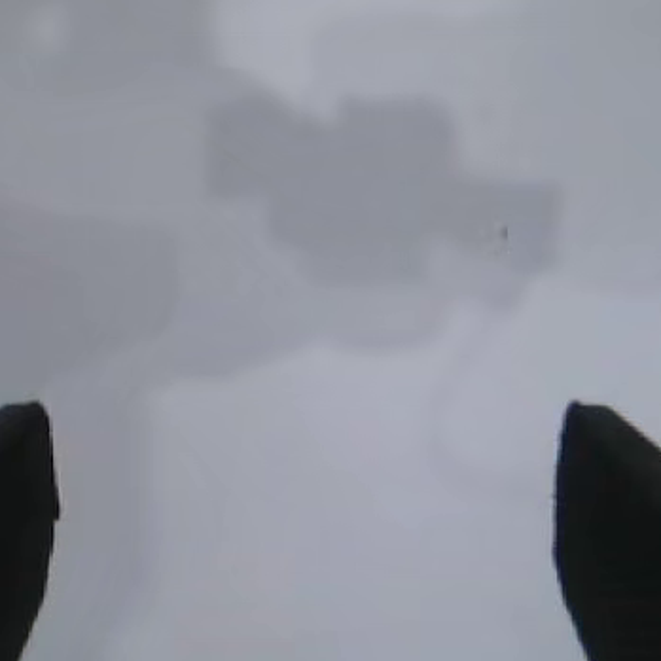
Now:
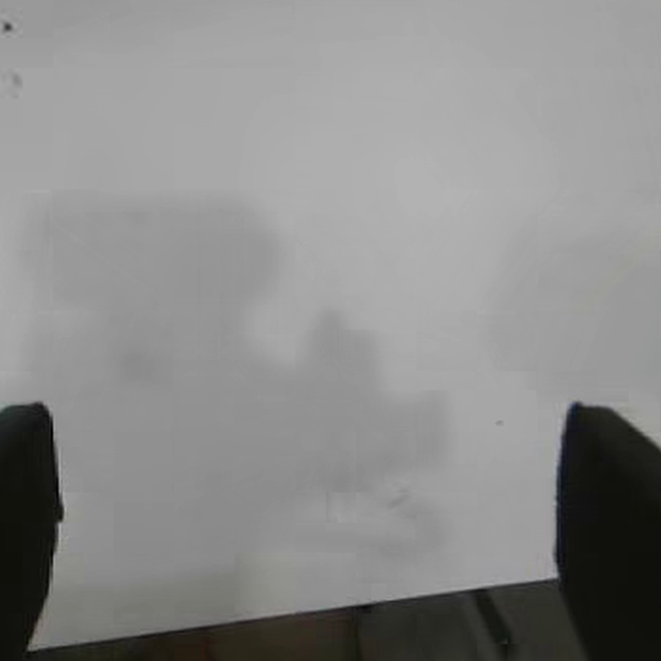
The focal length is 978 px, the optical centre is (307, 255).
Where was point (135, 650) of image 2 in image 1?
out of view
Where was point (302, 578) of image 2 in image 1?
out of view
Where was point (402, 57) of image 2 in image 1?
[366, 539]
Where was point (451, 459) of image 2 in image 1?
out of view
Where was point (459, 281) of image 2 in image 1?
out of view
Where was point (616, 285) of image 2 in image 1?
out of view
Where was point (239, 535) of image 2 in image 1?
out of view
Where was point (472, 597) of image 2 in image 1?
out of view
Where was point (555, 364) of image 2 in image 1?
out of view
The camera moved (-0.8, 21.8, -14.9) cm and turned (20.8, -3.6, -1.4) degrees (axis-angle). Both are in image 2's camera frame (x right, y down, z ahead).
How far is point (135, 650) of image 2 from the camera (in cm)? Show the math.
In image 1: out of view, so can't triangulate
Depth ≈ 34.1 cm
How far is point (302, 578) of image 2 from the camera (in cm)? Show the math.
In image 1: out of view, so can't triangulate
Depth ≈ 34.3 cm
